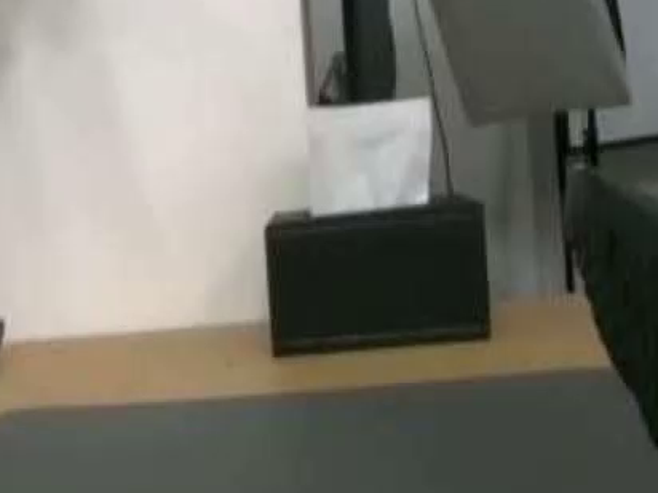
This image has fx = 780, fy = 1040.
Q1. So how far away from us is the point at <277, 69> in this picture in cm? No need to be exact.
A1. about 86 centimetres

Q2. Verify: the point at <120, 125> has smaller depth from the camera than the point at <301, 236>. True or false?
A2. false

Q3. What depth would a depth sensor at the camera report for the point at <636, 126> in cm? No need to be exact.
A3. about 274 centimetres

